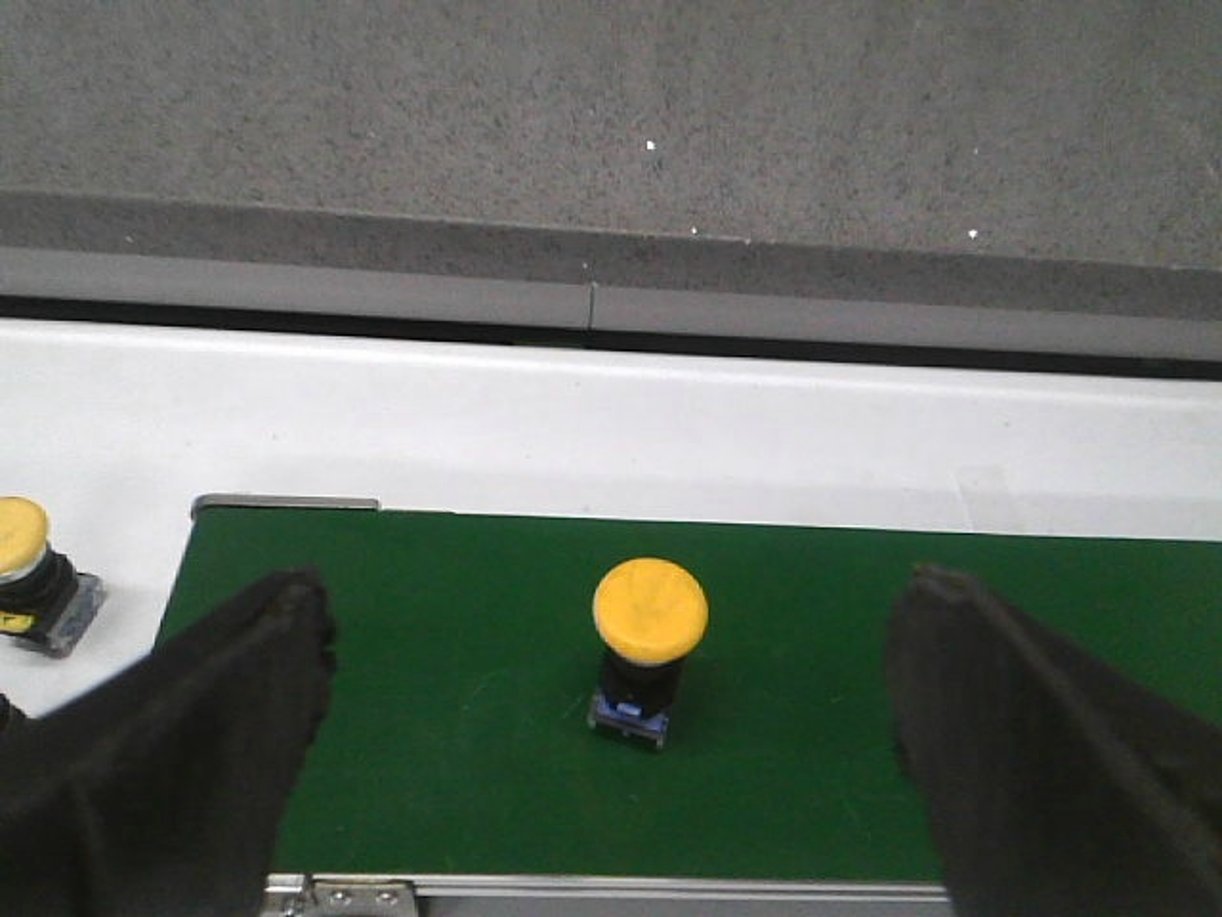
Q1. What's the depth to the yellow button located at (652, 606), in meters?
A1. about 0.312 meters

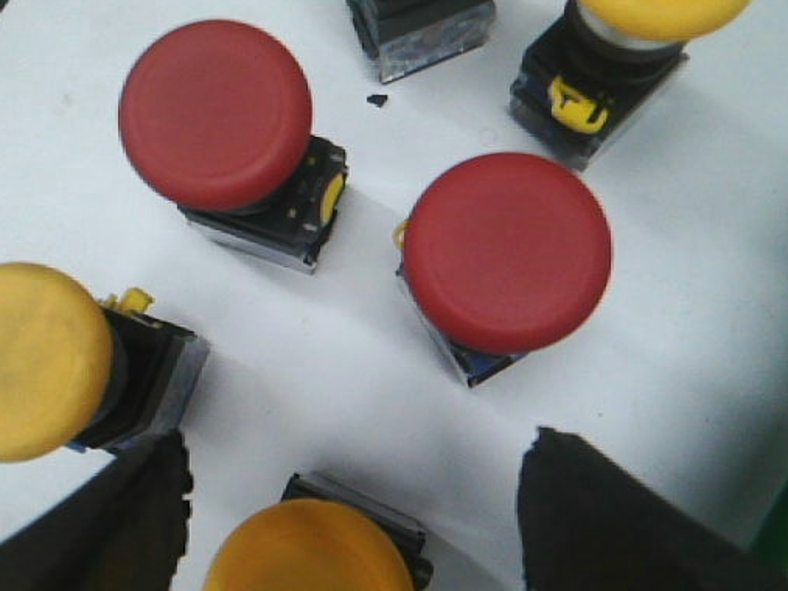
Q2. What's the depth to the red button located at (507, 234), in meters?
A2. about 0.140 meters

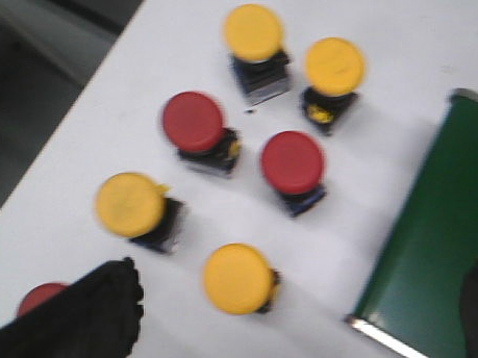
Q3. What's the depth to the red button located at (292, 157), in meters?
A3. about 0.291 meters

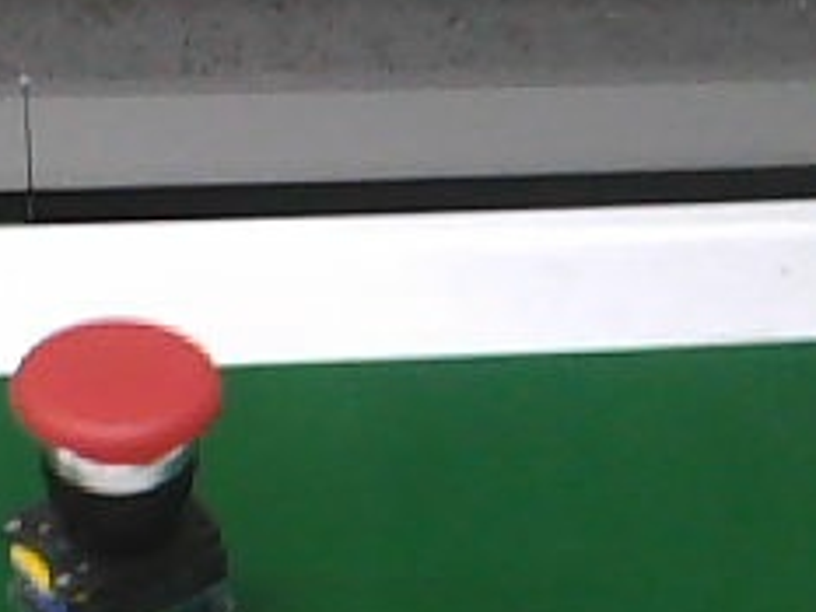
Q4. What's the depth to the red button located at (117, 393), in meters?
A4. about 0.312 meters

